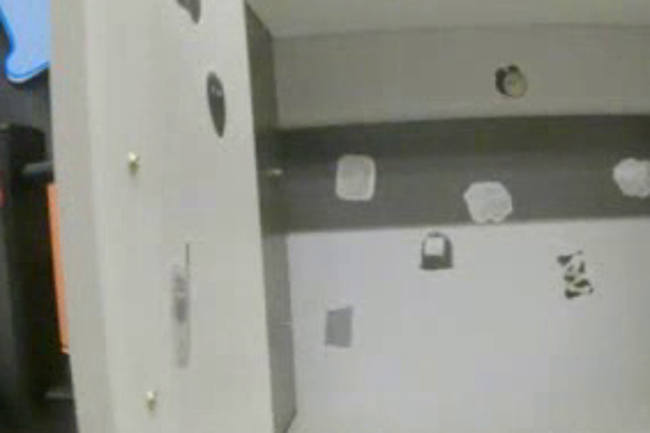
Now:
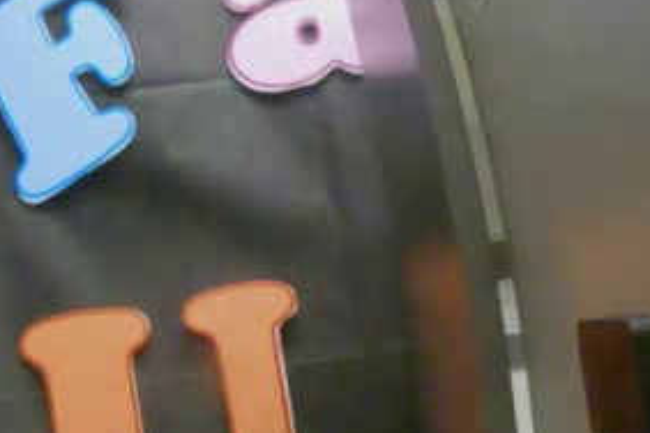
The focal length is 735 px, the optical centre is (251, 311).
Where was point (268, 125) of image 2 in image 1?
hidden
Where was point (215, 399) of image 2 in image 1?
hidden
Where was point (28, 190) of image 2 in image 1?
[13, 71]
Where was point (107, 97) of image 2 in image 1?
hidden
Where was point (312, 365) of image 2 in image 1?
hidden
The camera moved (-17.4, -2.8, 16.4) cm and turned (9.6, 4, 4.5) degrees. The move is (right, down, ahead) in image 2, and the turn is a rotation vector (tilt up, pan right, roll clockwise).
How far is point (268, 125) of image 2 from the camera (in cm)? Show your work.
Same point in image 1: hidden, so can't triangulate
Depth by eye ≈ 82.3 cm
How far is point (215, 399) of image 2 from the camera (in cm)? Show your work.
Same point in image 1: hidden, so can't triangulate
Depth by eye ≈ 82.6 cm
